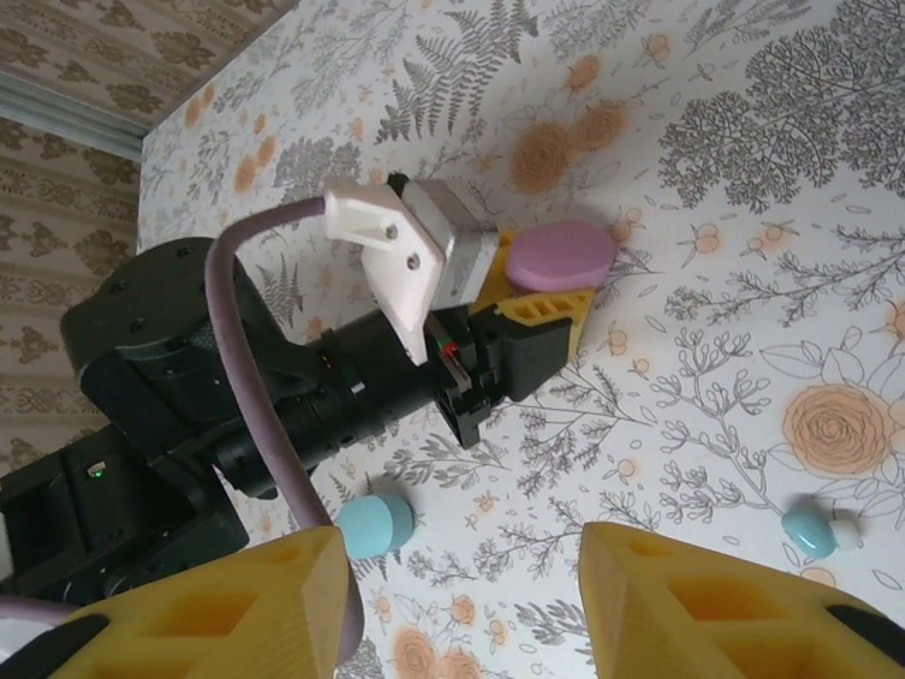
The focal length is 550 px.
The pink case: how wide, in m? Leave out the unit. 0.057
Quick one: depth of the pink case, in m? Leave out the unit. 0.294
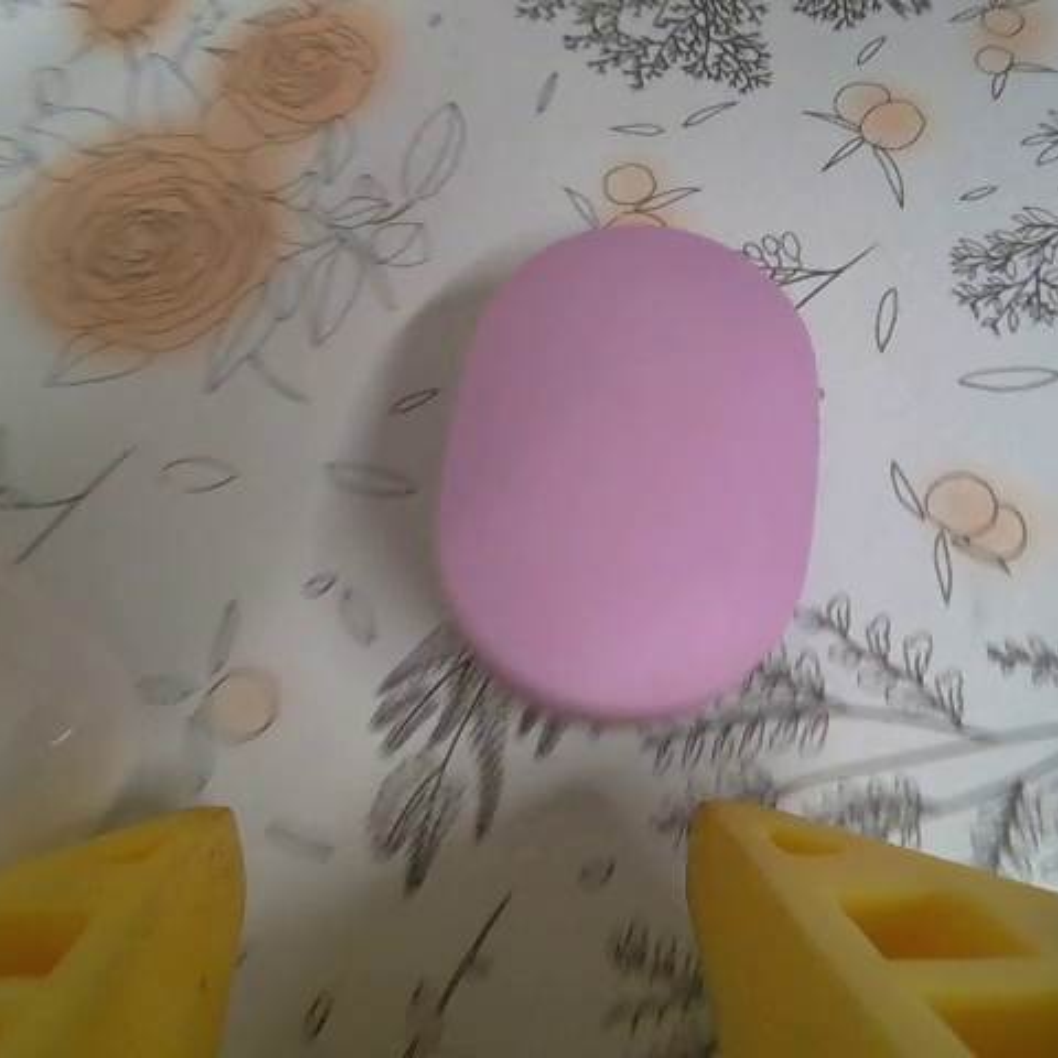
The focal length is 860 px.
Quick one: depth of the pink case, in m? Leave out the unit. 0.092
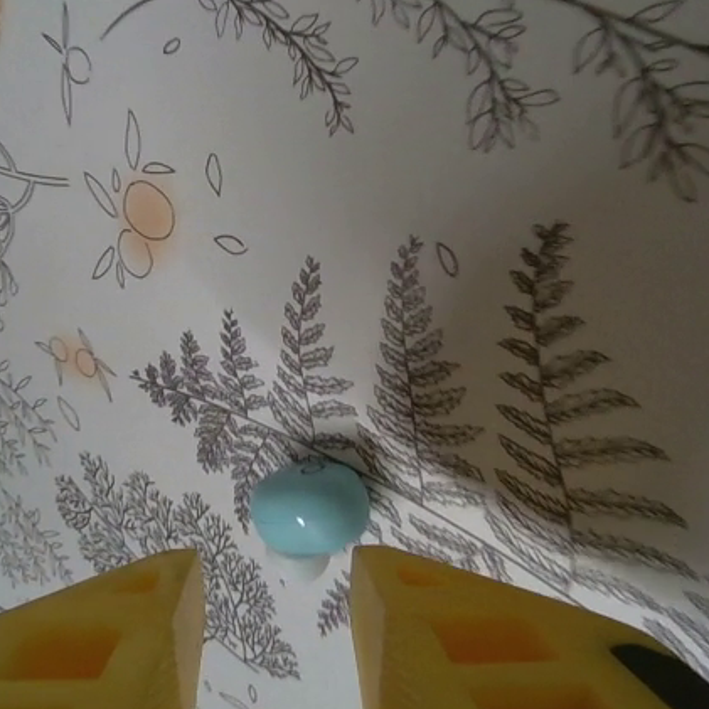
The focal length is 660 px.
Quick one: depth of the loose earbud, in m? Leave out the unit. 0.107
